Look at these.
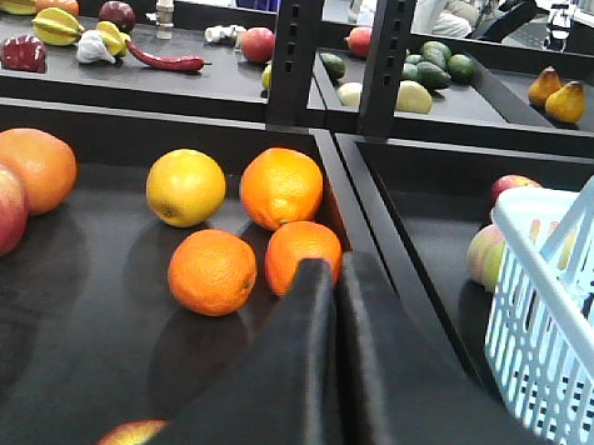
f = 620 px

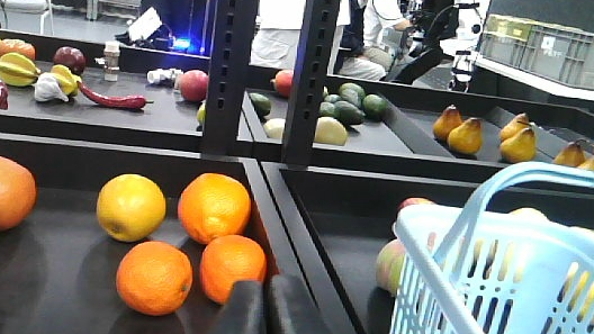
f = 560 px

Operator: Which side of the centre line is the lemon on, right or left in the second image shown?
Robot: left
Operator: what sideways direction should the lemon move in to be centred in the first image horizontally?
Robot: right
